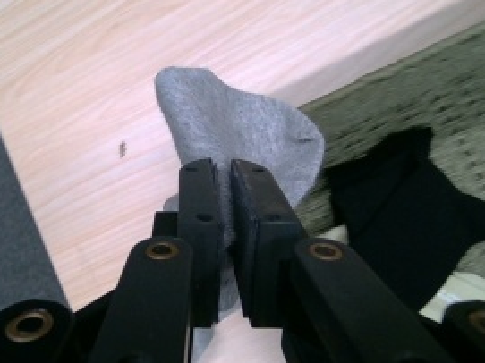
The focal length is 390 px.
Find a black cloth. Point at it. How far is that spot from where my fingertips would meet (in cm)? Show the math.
Where the fingertips would meet: at (229, 200), depth: about 11.2 cm
Black cloth: at (414, 222), depth: about 29.8 cm
Ahead = object depth - fingertip depth = 29.8 - 11.2 = 18.6 cm
Right of the fingertips: about 15.9 cm
Down from the fingertips: about 2.1 cm
Distance = sqrt(ahead^2 + right^2 + down^2) = sqrt(18.6^2 + 15.9^2 + 2.1^2) = 24.6 cm
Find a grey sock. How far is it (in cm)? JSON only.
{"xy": [240, 117], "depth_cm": 17.7}
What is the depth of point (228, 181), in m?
0.138
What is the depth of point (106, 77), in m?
0.388
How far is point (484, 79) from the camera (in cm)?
32.2
